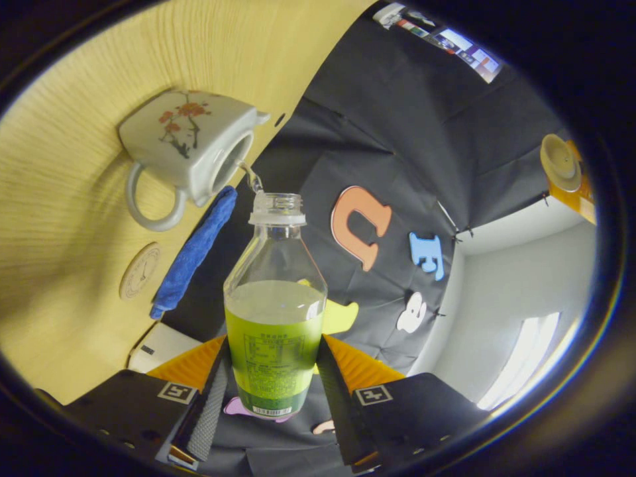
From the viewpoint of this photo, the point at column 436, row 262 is 42.8 inches away.
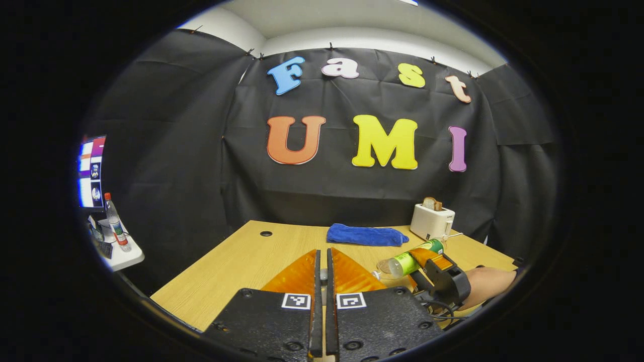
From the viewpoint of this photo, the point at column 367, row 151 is 27.7 inches away.
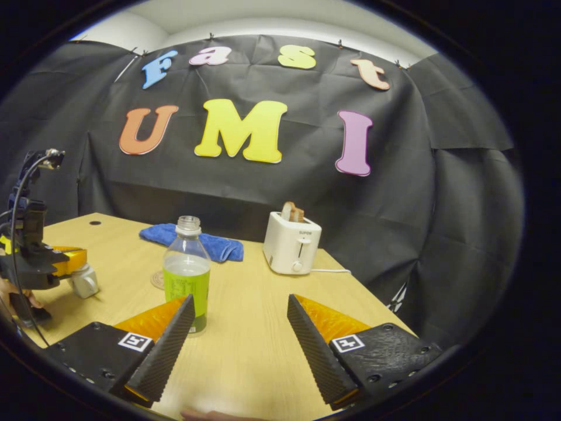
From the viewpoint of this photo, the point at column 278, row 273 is 19.7 inches away.
